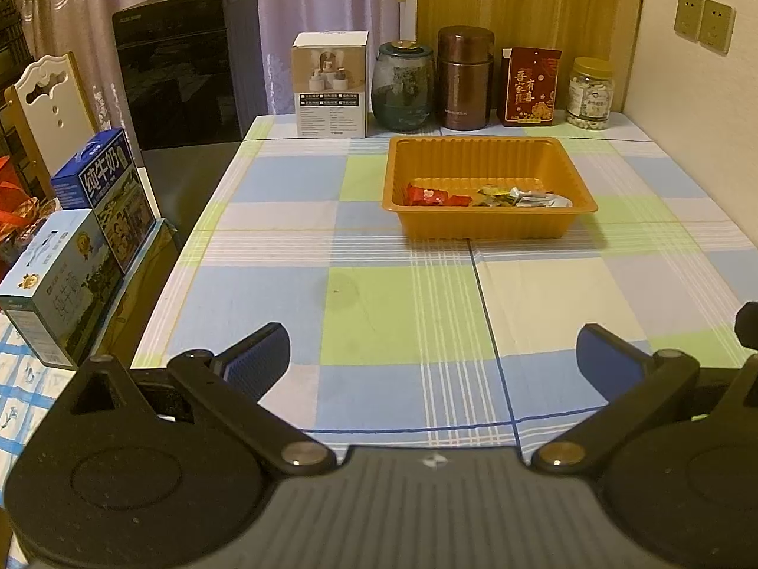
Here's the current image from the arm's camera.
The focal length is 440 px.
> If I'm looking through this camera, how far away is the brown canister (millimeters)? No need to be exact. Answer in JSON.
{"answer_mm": 779}
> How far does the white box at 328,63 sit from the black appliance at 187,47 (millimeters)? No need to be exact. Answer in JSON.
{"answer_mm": 411}
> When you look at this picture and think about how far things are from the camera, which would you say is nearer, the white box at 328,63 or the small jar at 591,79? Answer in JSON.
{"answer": "white box"}
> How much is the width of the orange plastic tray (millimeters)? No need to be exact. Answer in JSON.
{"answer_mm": 273}
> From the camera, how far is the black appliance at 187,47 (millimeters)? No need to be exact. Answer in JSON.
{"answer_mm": 841}
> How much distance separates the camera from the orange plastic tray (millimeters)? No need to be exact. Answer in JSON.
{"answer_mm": 702}
